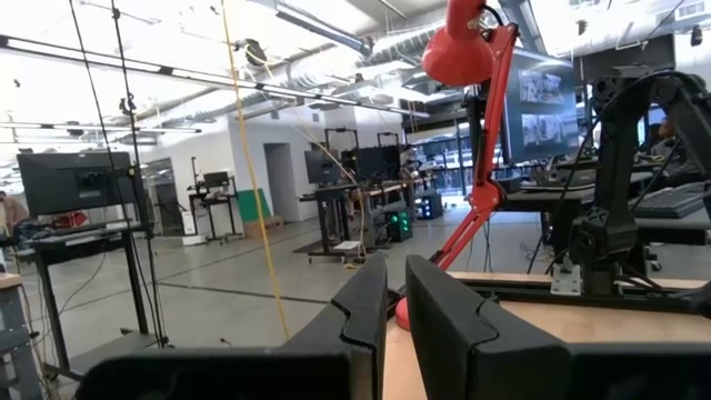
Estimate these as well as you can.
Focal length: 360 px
I need to know which of the surface at column 684, row 241 and the surface at column 166, row 130 is farther from the camera.
Answer: surface at column 166, row 130
With the surface at column 611, row 287 as zero, what's the depth of the surface at column 82, row 350, in meters? Roughly is fine. Number only.
Answer: 2.0
Estimate the distance between the camera and the surface at column 340, row 166. Give it in meters. Roughly is fine. Number only.
Answer: 4.8
Report the point-to-point distance between the surface at column 340, row 166 and the surface at column 684, row 241. Give it in meters. Roughly is fine. Number only.
Answer: 4.1
i need the depth for the surface at column 124, row 233
Give it in meters. Roughly is fine. Number only.
Answer: 2.4
